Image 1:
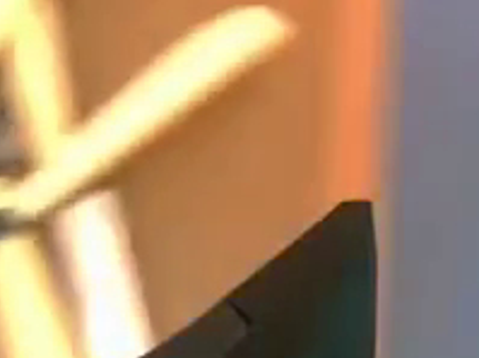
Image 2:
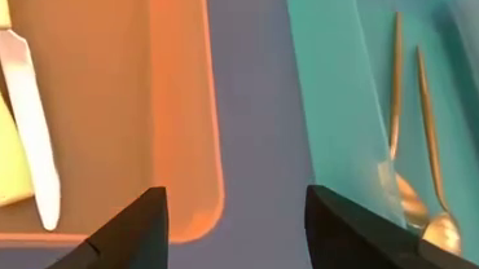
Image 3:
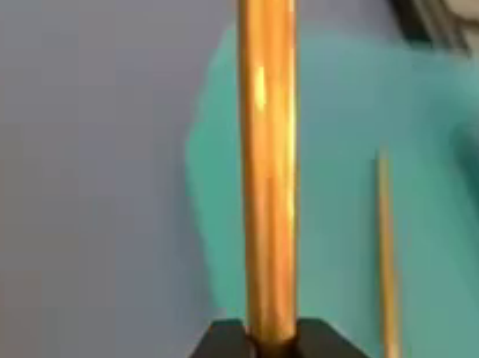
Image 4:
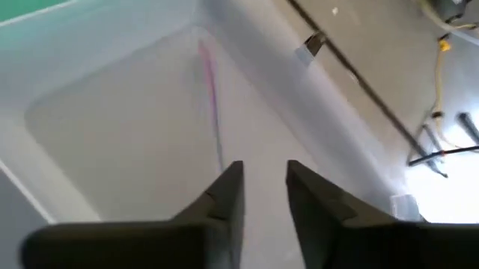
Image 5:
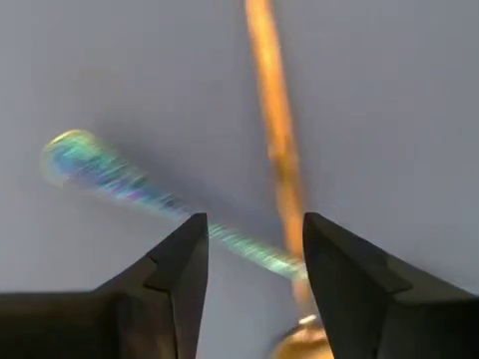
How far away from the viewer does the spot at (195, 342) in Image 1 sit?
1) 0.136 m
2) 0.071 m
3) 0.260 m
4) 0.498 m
2
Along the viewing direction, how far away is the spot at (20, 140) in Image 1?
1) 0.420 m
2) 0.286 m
2
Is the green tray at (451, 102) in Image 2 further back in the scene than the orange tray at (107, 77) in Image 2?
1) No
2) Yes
2
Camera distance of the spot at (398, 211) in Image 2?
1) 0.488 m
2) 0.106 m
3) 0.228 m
3
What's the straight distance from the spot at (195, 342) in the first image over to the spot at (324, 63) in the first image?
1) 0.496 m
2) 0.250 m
2
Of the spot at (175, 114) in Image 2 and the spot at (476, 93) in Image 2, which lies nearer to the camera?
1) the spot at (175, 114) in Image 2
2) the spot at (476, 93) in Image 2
1
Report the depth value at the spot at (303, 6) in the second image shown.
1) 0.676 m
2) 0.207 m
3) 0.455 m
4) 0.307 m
4
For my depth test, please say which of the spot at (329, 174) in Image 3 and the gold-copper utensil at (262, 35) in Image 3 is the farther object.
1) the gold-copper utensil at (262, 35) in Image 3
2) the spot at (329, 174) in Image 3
2
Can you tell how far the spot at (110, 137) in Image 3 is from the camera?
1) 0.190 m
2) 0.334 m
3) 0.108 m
2
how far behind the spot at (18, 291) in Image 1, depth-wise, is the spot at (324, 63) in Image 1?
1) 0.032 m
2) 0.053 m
2
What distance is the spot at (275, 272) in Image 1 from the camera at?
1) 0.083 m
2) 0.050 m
1
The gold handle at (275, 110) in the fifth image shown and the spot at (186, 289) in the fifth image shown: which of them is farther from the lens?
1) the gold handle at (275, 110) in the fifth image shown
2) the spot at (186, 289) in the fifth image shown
1
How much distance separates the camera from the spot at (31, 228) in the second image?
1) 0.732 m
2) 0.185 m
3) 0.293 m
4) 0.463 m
2
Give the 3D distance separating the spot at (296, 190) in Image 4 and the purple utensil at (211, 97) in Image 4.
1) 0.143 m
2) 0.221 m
1
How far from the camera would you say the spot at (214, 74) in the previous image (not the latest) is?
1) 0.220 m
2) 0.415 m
1
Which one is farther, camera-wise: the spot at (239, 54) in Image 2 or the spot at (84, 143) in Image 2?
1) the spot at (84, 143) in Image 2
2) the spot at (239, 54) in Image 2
2
